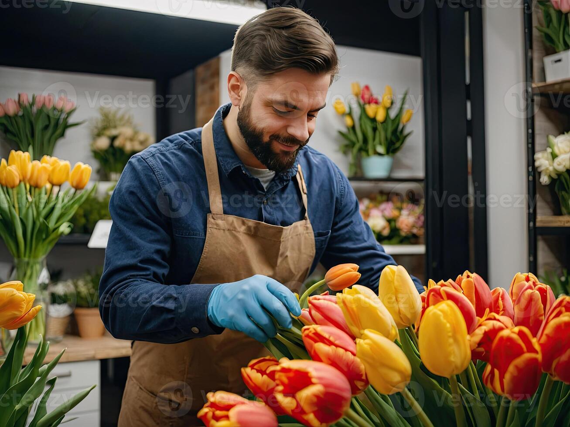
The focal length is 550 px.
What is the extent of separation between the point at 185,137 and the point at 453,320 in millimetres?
1031

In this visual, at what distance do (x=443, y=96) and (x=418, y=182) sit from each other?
536 millimetres

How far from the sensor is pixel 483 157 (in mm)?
2447

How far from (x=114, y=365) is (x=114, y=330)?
1517 mm

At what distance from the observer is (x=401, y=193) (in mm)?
2908

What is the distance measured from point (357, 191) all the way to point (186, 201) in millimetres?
1708

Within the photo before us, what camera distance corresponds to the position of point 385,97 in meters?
2.64

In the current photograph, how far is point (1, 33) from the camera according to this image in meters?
2.22

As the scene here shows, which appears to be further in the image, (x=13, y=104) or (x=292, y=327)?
(x=13, y=104)

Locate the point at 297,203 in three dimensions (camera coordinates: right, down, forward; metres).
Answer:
(0.03, -0.03, 1.42)

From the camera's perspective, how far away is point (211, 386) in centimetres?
127

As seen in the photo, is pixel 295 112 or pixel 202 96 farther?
pixel 202 96

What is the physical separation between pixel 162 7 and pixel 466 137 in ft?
4.56

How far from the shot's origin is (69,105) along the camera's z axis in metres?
2.48

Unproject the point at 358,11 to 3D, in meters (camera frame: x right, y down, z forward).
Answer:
(0.36, -0.99, 2.69)

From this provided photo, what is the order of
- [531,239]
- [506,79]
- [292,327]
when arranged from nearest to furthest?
[292,327], [531,239], [506,79]

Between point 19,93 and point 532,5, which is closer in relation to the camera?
point 532,5

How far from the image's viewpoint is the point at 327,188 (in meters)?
1.48

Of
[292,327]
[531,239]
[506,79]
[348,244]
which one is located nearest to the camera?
[292,327]

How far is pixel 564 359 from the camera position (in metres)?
0.44

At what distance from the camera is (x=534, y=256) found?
2002 mm

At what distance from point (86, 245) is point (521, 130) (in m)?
2.03

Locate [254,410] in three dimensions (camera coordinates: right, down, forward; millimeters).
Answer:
(-25, 165, 460)
